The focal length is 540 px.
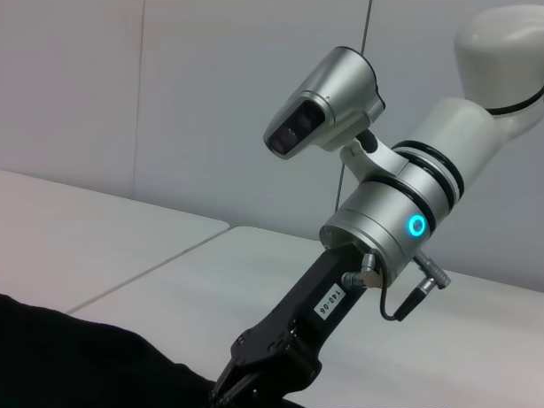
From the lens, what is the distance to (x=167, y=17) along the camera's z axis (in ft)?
3.003

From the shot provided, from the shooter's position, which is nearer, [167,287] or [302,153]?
[167,287]

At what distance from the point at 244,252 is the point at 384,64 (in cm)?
35.8

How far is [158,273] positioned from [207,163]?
325 millimetres

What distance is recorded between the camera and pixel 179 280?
65.0cm

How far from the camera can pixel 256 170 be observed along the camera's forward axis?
922 mm

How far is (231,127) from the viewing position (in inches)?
36.21

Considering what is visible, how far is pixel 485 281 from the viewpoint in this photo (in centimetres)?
78.7

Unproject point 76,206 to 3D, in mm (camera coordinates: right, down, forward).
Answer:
(-323, 4, 896)

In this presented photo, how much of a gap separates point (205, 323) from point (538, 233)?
1.736 feet

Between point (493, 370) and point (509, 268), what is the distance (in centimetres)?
33.2

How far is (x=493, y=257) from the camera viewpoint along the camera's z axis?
0.827 meters

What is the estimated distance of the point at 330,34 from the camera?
844mm

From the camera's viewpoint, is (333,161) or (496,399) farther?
(333,161)

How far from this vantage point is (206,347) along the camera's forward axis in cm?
50.2

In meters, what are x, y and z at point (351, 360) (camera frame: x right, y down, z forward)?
(0.075, 0.149, 0.513)

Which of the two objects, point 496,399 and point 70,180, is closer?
point 496,399

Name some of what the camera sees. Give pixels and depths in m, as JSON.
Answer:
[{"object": "table", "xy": [151, 267], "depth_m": 0.677}, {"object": "shirt", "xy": [70, 365], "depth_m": 0.436}]
